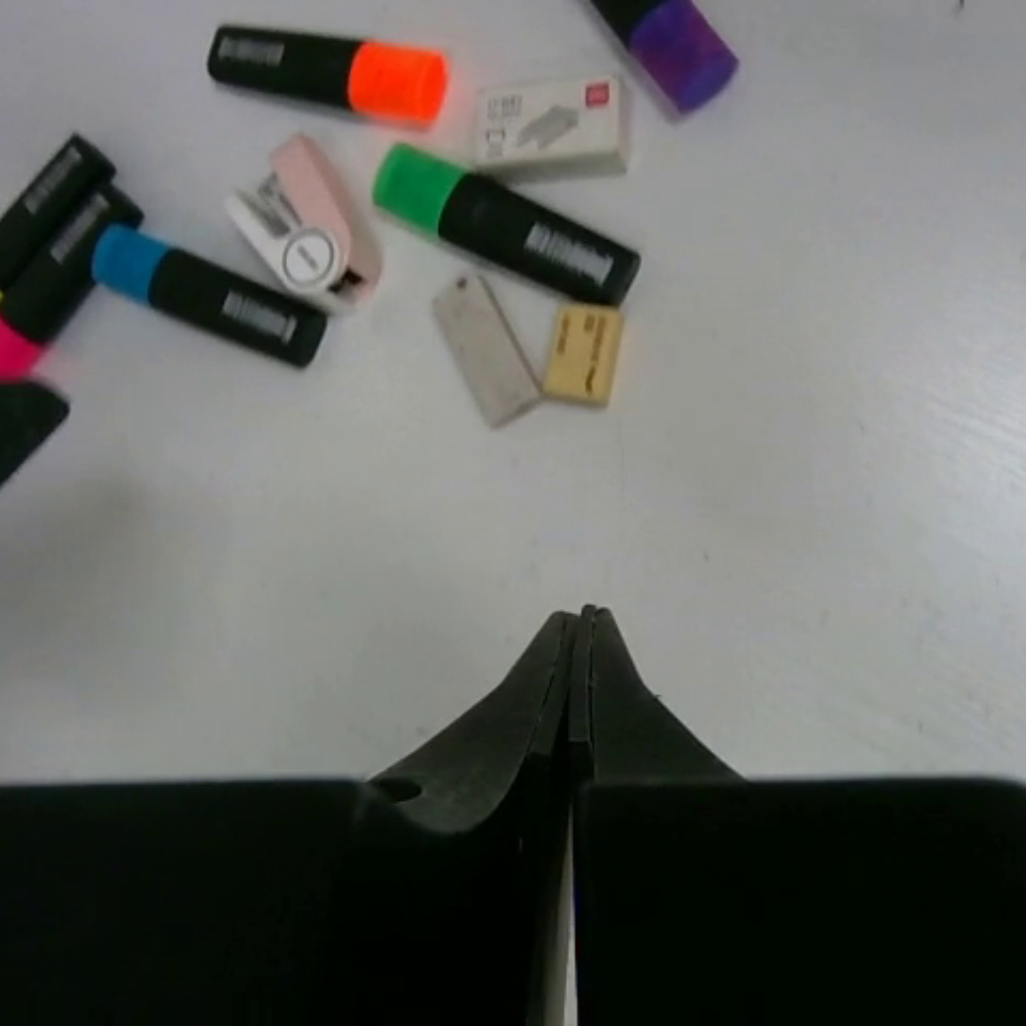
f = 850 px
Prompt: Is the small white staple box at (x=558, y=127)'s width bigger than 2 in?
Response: no

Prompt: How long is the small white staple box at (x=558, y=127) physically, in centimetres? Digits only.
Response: 6

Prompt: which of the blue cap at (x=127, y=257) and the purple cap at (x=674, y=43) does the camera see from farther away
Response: blue cap

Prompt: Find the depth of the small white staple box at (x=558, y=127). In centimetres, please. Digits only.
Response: 30

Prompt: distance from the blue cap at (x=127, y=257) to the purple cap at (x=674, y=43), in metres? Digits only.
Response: 0.23

